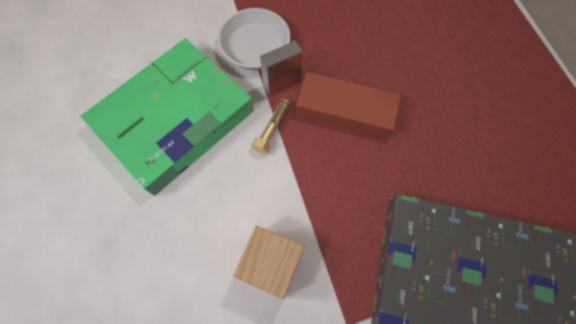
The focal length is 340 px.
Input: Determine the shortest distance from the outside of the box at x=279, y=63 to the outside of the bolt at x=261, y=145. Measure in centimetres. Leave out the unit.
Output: 1.6
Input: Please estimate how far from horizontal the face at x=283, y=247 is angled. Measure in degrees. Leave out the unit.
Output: 0
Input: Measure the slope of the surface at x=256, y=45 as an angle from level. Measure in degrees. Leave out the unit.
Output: 0
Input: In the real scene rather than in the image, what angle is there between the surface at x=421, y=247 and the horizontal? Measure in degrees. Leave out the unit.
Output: 0
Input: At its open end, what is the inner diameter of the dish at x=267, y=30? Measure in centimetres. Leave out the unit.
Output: 8.4
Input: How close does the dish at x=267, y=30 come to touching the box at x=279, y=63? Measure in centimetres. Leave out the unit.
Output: 1.3
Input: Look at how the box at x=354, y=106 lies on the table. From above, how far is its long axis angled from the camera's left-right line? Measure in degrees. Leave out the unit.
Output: 16
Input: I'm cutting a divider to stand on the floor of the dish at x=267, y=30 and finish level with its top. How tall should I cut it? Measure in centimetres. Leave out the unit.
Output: 1.5
